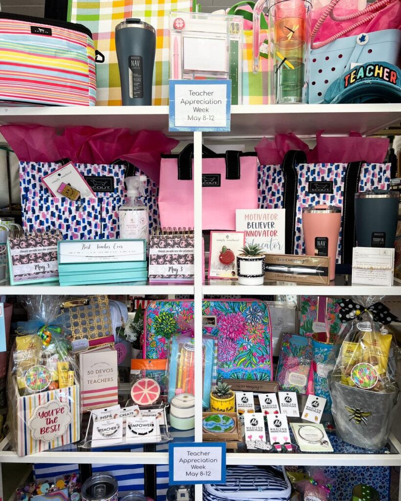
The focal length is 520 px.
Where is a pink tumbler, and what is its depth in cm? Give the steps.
Location: (322, 232)
Endpoints: (318, 205), (330, 279)
Apparent span = √((330 - 318)² + (279 - 205)²) = 75 px
Real span ≈ 17.6 cm
Depth = focal length × real span / apparent span = 520 × 17.6 / 75 = 122.0 cm
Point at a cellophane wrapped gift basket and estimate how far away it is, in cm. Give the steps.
Location: (42, 381)
Endpoints: (42, 295), (42, 450)
Apparent span = 450 - 295 = 155 px
Real span ≈ 36.4 cm
Depth = focal length × real span / apparent span = 520 × 36.4 / 155 = 122.1 cm
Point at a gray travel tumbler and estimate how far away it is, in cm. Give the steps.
Location: (135, 61)
Endpoints: (133, 18), (136, 105)
Apparent span = √((136 - 133)² + (105 - 18)²) = 87 px
Real span ≈ 20.0 cm
Depth = focal length × real span / apparent span = 520 × 20.0 / 87 = 119.5 cm
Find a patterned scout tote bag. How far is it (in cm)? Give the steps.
Location: (80, 209)
Endpoints: (21, 199), (156, 205)
Apparent span = √((156 - 21)² + (205 - 199)²) = 135 px
Real span ≈ 34.1 cm
Depth = focal length × real span / apparent span = 520 × 34.1 / 135 = 131.3 cm
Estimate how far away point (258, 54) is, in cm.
130.0
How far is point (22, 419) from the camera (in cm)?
118.2
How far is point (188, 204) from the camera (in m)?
1.308
